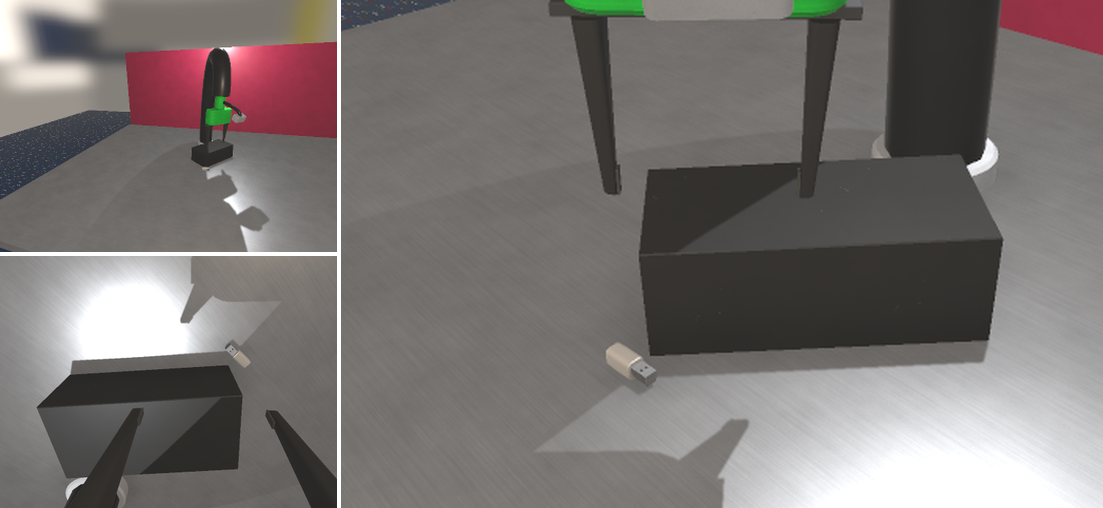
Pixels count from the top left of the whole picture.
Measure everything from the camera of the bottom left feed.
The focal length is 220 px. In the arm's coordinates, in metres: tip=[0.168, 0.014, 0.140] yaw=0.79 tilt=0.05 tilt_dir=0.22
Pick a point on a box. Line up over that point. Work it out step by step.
Box: at (168, 429)
Spot straight below the gripper: (195, 353)
Error right in the picture ≈ -0.028 m
Error up in the picture ≈ -0.054 m
Picture right, in the arm's axes = (cos(yaw), sin(yaw)) = (cos(0.79), sin(0.79)) = (0.704, 0.710)
Picture up, in the arm's axes = (-sin(yaw), cos(yaw)) = (-0.710, 0.704)
Move = error right × picture right + error up × picture up = -0.028 × (0.704, 0.710) + (-0.054) × (-0.710, 0.704) = (0.019, -0.058) m
New position = tip + move = (0.168, 0.014) + (0.019, -0.058) = (0.187, -0.044) m
Distance to move = √(0.019² + (-0.058)²) = 0.061 m
Lined up before moving (within 0.02 m)? 0.061 ≥ 0.02, so no
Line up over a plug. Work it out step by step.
Plug: at (237, 356)
Spot straight below the gripper: (195, 353)
Error right in the picture ≈ 0.047 m
Error up in the picture ≈ 0.001 m
Picture right, in the arm's axes = (cos(yaw), sin(yaw)) = (cos(0.79), sin(0.79)) = (0.704, 0.710)
Picture up, in the arm's axes = (-sin(yaw), cos(yaw)) = (-0.710, 0.704)
Move = error right × picture right + error up × picture up = 0.047 × (0.704, 0.710) + 0.001 × (-0.710, 0.704) = (0.032, 0.034) m
New position = tip + move = (0.168, 0.014) + (0.032, 0.034) = (0.200, 0.048) m
Distance to move = √(0.032² + 0.034²) = 0.047 m
Lined up before moving (within 0.02 m)? 0.047 ≥ 0.02, so no
